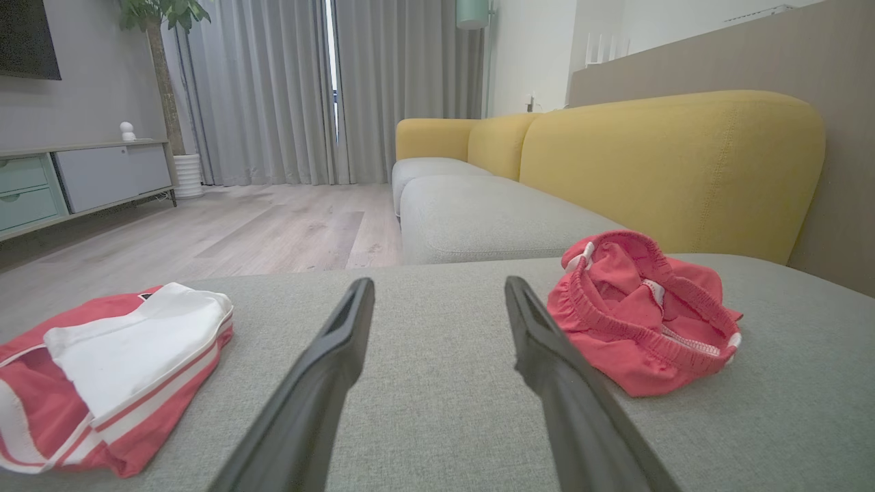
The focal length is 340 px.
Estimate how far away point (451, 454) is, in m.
0.211
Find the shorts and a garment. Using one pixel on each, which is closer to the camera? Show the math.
Shorts: at (123, 356), depth ≈ 23.9 cm
Garment: at (642, 321), depth ≈ 28.2 cm
Comparison: 23.9 < 28.2
Closer: shorts
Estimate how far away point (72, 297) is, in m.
1.160
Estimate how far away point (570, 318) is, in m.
0.288
